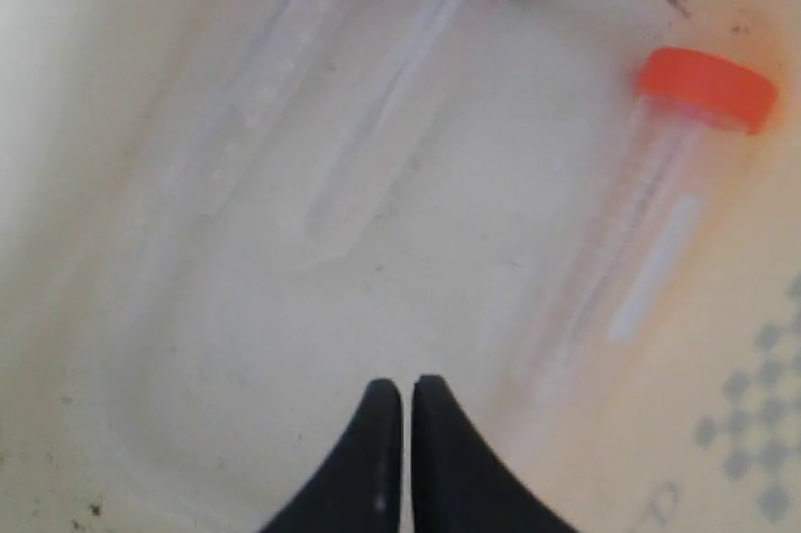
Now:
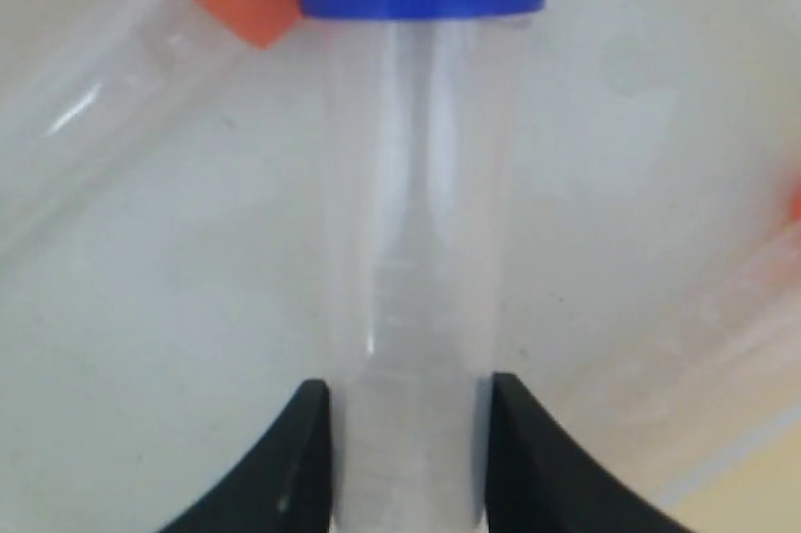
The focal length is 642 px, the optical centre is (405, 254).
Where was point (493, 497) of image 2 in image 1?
on the gripper
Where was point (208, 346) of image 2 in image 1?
[358, 304]
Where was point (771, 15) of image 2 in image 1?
[698, 31]
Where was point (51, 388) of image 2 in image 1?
[257, 347]
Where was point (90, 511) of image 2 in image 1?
[286, 439]
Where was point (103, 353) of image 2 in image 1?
[291, 318]
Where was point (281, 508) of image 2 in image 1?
on the gripper
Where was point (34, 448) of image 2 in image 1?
[247, 394]
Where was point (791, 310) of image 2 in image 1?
[760, 226]
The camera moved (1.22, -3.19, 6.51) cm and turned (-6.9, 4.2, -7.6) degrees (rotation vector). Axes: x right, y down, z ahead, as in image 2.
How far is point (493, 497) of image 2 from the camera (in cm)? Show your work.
Match in image 1: it moves with the camera, so can't triangulate
Estimated depth ≈ 7.8 cm
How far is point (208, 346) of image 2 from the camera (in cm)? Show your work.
Match in image 1: (358, 304)
Lens distortion: small
With the camera's turn undone = (358, 304) rotated by (6.9, -4.2, 7.6) degrees = (309, 217)
Parallax in y = 217 - 346 = -129 px
Pixels from centre = 217 - 254 = -37 px
Depth = (focal length × move down - pixels from centre × move ahead) / parallax = (642 × (-3.19) - (-37) × 6.51) / (-129) = (-2047.98 - (-240.87)) / (-129) = -1807.11 / (-129) = 14.0 cm
